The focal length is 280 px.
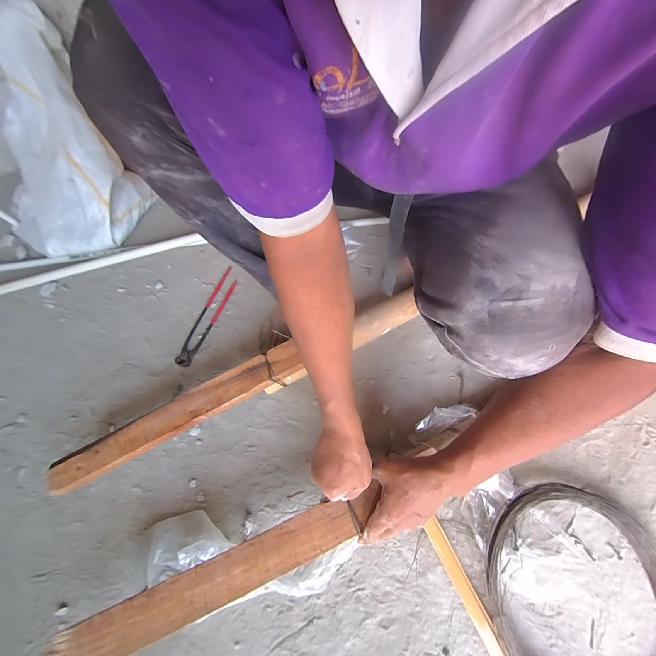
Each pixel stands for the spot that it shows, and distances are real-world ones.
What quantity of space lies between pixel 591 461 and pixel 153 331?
93.7 cm

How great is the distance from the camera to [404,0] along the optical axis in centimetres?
13.6

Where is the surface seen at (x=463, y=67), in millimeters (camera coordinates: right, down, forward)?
(72, -137, 145)

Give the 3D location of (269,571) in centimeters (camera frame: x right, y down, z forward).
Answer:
(-8.0, 32.9, 37.4)

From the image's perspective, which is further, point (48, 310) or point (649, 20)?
point (48, 310)

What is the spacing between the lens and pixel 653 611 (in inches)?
16.29

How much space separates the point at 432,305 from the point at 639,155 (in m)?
0.17

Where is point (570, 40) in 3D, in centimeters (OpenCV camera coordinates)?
(12.7, -15.1, 14.4)

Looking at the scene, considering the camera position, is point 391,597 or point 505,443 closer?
point 505,443

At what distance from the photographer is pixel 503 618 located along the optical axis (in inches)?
15.83

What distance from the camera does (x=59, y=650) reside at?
343mm

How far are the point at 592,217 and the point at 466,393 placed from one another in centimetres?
42.0

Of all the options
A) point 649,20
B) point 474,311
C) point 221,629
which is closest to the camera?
point 649,20

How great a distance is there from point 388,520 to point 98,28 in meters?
0.55

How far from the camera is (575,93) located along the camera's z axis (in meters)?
0.16

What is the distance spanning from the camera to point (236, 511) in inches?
19.43

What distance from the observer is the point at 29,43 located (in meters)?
0.55

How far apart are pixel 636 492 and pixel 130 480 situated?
3.006 ft

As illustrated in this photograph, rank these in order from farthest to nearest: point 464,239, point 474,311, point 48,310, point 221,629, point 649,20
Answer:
point 48,310 → point 221,629 → point 464,239 → point 474,311 → point 649,20

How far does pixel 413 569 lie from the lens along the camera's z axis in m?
0.45

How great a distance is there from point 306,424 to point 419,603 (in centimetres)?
32.9

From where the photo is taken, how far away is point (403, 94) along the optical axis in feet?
0.57
